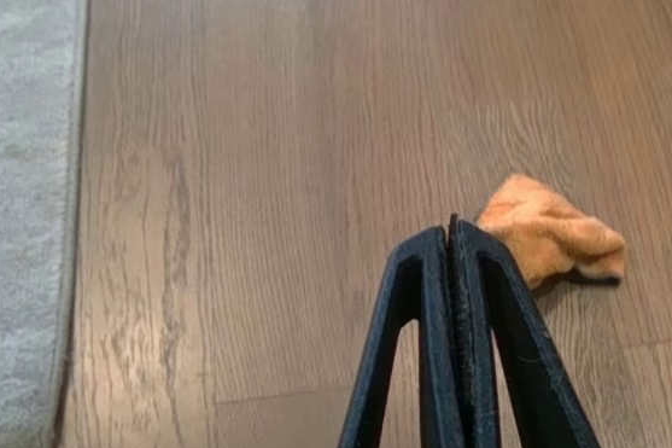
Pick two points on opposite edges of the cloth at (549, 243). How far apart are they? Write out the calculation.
Real span ~ 13.4 cm
Endpoints: (486, 202), (603, 279)
Span in the image = sqrt((603 - 486)**2 + (279 - 202)**2) = 140 px
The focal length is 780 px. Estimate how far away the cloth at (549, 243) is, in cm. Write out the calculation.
Depth = focal length * real span / span in the image = 780 * 13.4 / 140 = 74.7 cm
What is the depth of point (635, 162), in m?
0.808
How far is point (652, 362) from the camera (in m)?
0.712
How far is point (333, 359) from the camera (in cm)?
72.8
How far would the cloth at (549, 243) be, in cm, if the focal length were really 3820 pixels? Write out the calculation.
Depth = focal length * real span / span in the image = 3820 * 13.4 / 140 = 365.6 cm
